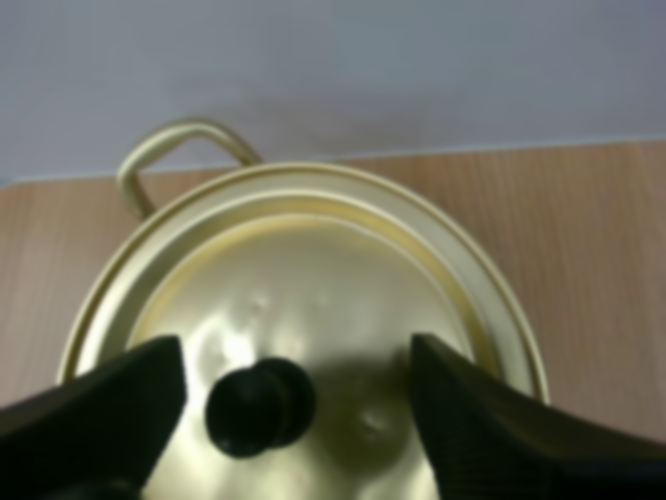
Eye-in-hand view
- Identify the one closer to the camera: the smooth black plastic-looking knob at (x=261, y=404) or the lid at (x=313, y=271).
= smooth black plastic-looking knob
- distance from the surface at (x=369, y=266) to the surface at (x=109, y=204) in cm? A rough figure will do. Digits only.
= 21
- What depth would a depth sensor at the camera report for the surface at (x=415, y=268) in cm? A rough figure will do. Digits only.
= 14
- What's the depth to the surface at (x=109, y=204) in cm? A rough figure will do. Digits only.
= 26
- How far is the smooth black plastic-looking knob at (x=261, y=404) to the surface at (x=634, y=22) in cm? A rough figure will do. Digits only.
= 16
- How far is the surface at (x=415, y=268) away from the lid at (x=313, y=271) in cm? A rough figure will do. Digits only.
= 4
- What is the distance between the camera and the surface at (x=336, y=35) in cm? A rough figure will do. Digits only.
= 14
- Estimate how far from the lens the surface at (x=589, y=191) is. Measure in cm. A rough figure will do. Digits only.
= 20
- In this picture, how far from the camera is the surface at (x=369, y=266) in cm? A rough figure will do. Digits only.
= 14
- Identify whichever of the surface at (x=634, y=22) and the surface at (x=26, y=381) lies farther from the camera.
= surface at (x=26, y=381)
